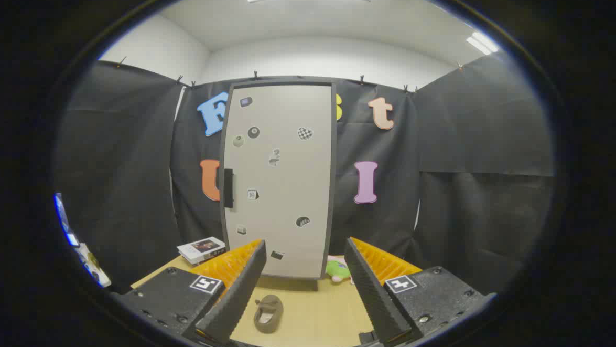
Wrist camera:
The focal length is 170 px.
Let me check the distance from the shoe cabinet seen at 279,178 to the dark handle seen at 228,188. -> 190 mm
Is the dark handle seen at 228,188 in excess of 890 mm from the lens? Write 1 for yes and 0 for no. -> 0
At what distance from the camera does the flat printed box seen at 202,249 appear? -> 671 mm
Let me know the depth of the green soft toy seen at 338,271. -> 645 mm
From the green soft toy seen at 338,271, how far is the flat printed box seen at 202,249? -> 703 mm
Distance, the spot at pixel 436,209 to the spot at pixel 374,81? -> 1194 mm
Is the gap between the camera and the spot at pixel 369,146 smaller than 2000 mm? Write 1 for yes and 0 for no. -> 1
